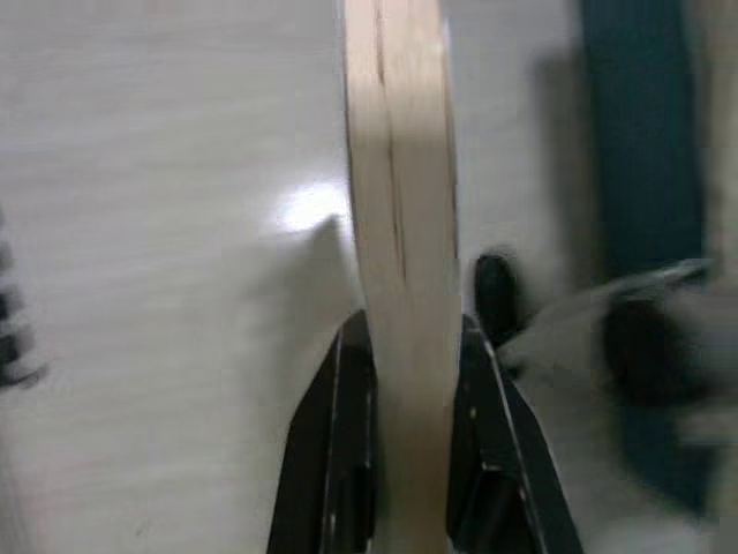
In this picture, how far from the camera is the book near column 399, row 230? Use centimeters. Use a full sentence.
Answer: The camera sees the book near column 399, row 230 at a depth of 7.1 cm.
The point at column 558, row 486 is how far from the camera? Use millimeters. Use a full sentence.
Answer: The range from the camera to the point at column 558, row 486 is 63 mm.
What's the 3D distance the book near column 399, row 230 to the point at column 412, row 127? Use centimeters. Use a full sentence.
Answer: In the real scene, the book near column 399, row 230 and the point at column 412, row 127 are separated by 1.6 cm, point to point.
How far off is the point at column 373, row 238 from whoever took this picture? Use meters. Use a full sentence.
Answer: The point at column 373, row 238 sits 0.071 m from the camera.
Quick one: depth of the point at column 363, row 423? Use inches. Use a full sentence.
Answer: The point at column 363, row 423 lies at roughly 2.6 in from the camera.
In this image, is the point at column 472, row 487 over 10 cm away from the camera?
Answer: No.
